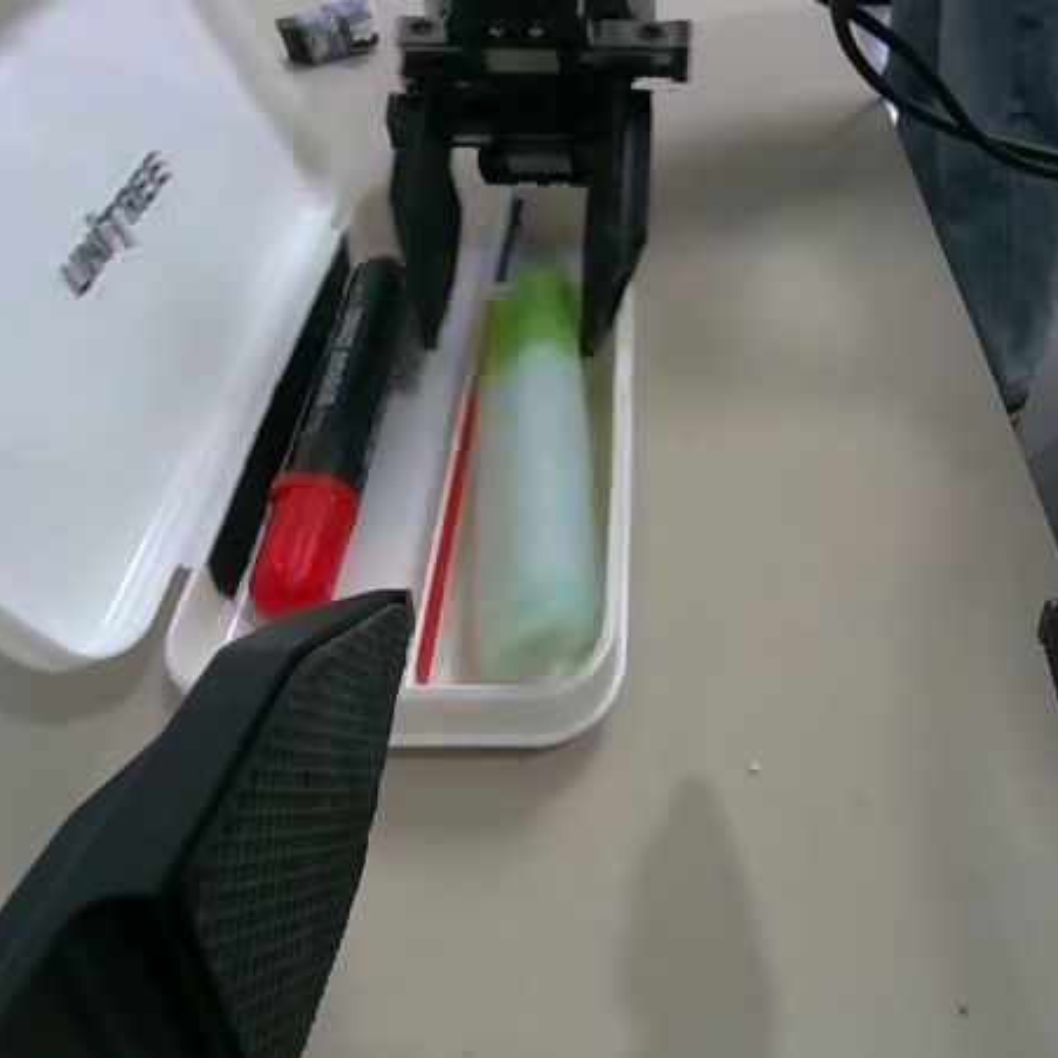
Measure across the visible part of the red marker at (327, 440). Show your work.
Physical size ≈ 1.6 cm
Opposite edges: (300, 433), (372, 452)
Size in pixels = √((372 - 300)² + (452 - 433)²) = 74 px
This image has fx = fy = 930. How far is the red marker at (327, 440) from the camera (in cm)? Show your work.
Depth = focal length × physical size / size in pixels = 930 × 1.6 / 74 = 20.1 cm
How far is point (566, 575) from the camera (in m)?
0.190
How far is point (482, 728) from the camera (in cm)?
17.3
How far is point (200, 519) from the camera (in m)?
0.194
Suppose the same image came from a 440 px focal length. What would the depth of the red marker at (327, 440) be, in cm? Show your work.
Depth = focal length × physical size / size in pixels = 440 × 1.6 / 74 = 9.5 cm
